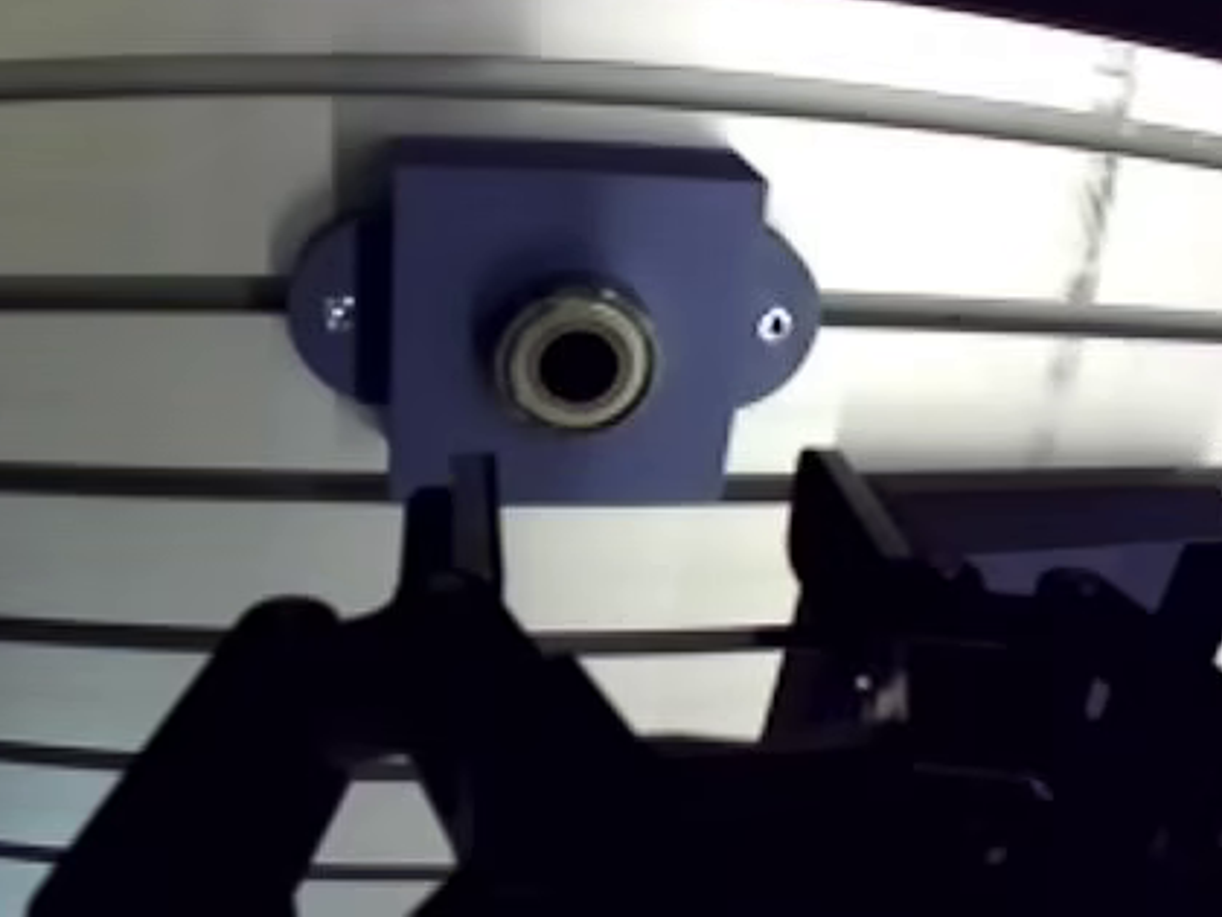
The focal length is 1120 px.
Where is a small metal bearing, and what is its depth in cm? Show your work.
Pixel: (580, 344)
Edges: (496, 359), (656, 359)
Span in the image = 656 - 496 = 160 px
Physical span: about 3.2 cm
Distance = focal length * physical span / span in the image = 1120 * 3.2 / 160 = 22.4 cm
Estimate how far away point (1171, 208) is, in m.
0.245
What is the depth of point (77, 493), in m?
0.270
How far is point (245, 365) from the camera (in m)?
0.255
